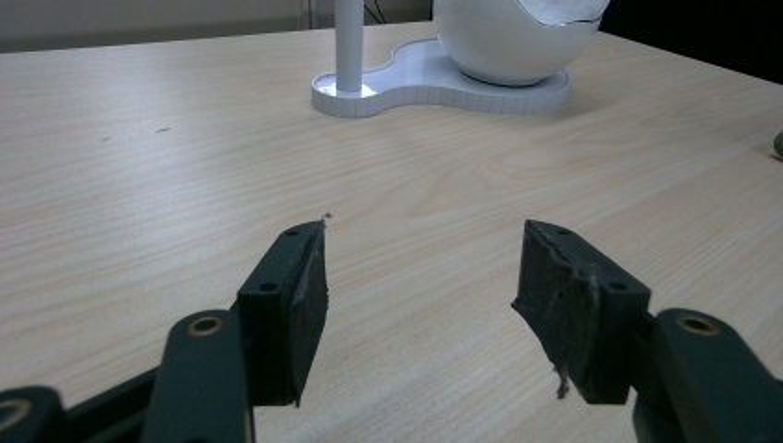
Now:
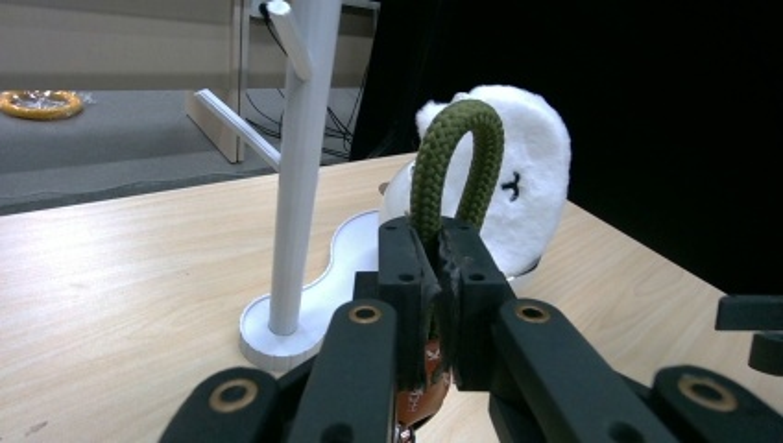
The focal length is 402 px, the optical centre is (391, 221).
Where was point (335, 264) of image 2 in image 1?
[396, 61]
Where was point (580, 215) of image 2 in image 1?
[660, 53]
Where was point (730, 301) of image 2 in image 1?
out of view
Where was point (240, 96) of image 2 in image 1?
hidden
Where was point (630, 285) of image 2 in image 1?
[717, 94]
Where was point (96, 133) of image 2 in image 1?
hidden
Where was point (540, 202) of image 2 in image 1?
out of view
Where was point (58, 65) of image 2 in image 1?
[153, 21]
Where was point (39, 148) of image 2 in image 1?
hidden
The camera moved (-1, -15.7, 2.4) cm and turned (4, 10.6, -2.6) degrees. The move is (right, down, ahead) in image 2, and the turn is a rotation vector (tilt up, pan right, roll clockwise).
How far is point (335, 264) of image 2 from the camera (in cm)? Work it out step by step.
Match in image 1: (396, 61)
Lens distortion: small
Without the rotation = (396, 61) rotated by (-4, -10.6, 2.6) degrees = (328, 90)
Shift in y = 90 − 264 = -174 px
Pixels from centre = 90 − 221 = -131 px
Depth = (focal length × move down − pixels from centre × move ahead) / shift = (402 × (-15.7) − (-131) × 2.4) / (-174) = (-6311.4 − (-314.4)) / (-174) = -5997 / (-174) = 34.5 cm
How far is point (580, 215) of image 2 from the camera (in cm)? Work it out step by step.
Match in image 1: (660, 53)
Lens distortion: small
Without the rotation = (660, 53) rotated by (-4, -10.6, 2.6) degrees = (564, 109)
Shift in y = 109 − 215 = -106 px
Pixels from centre = 109 − 221 = -112 px
Depth = (focal length × move down − pixels from centre × move ahead) / shift = (402 × (-15.7) − (-112) × 2.4) / (-106) = (-6311.4 − (-268.8)) / (-106) = -6042.6 / (-106) = 57.0 cm
